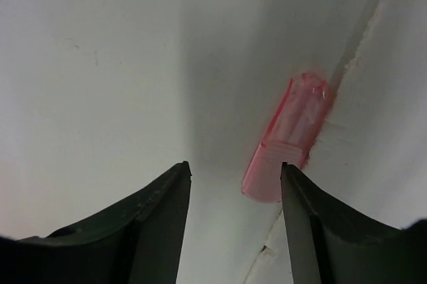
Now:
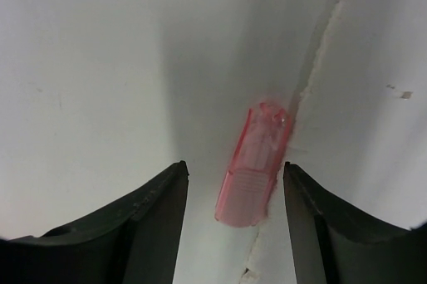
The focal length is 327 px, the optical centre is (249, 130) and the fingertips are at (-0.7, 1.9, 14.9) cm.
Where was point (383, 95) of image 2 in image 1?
out of view
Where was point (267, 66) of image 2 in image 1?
[314, 34]
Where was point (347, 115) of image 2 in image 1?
[391, 92]
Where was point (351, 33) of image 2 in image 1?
[409, 3]
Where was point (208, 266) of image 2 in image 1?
[226, 240]
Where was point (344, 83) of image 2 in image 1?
[393, 57]
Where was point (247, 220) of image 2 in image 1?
[274, 195]
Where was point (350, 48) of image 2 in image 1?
[405, 19]
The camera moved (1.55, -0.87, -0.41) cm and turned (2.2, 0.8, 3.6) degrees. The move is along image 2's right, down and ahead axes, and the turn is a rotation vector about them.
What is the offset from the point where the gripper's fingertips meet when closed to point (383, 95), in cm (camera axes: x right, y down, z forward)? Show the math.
In image 1: out of view, so can't triangulate
Depth ≈ 14.8 cm
Right of the camera = (x - centre x) · depth / focal length = (383 - 249) · 14.8 / 327 = 6.1 cm
Down from the camera = (y - centre y) · depth / focal length = (95 - 130) · 14.8 / 327 = -1.6 cm
Offset = (right, down, depth) - fingertips = (6.1, -1.6, 14.8) - (-0.7, 1.9, 14.9) = (6.8, -3.5, -0.1) cm
Between the fingers? no
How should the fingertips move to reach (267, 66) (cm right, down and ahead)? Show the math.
In image 1: (314, 34)
Lens distortion: small
Corrected for the turn = (314, 34) rotated by (-2.2, -0.8, -3.6) degrees = (303, 44)
Shift in x = 303 - 267 = 36 px
Pixels from centre = 303 - 249 = 54 px
Depth = (focal length · move right - pixels from centre · move ahead) / shift = (327 · 1.55 - 54 · (-0.41)) / 36 = (506.85 - (-22.14)) / 36 = 528.99 / 36 = 14.7 cm
Right of the camera = (x - centre x) · depth / focal length = (267 - 249) · 14.7 / 327 = 0.8 cm
Down from the camera = (y - centre y) · depth / focal length = (66 - 130) · 14.7 / 327 = -2.9 cm
Offset = (right, down, depth) - fingertips = (0.8, -2.9, 14.7) - (-0.7, 1.9, 14.9) = (1.5, -4.8, -0.2) cm
Between the fingers? no
